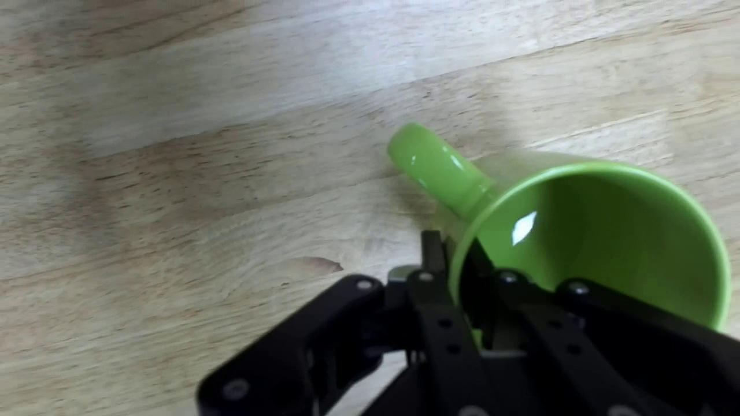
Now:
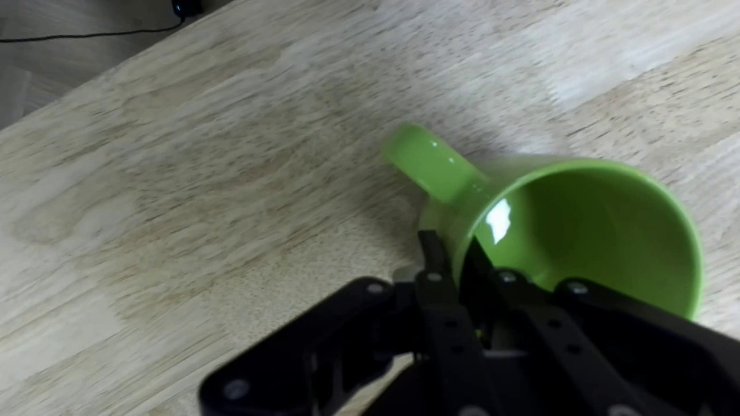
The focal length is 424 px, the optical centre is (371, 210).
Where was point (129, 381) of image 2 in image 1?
out of view
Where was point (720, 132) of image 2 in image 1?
[236, 206]
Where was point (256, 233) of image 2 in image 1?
out of view
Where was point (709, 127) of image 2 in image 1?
[227, 200]
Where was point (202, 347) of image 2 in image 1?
out of view
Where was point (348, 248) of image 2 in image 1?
out of view
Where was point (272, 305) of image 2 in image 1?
out of view
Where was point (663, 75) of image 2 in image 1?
[192, 145]
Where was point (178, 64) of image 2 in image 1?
out of view
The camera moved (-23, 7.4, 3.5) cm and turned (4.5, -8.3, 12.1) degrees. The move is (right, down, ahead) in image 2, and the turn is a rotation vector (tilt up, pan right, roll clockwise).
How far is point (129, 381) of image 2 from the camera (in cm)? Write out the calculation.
In image 1: out of view, so can't triangulate
Estimated depth ≈ 26.2 cm
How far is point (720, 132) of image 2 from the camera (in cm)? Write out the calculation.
In image 1: (236, 206)
Lens distortion: small
Corrected for the turn = (236, 206) rotated by (-4.5, 8.3, -12.1) degrees = (306, 260)
Shift in x = 306 - 720 = -414 px
Pixels from centre = 306 - 371 = -65 px
Depth = (focal length · move right - pixels from centre · move ahead) / shift = (424 · (-23) - (-65) · 3.5) / (-414) = (-9752 - (-227.5)) / (-414) = -9524.5 / (-414) = 23.0 cm
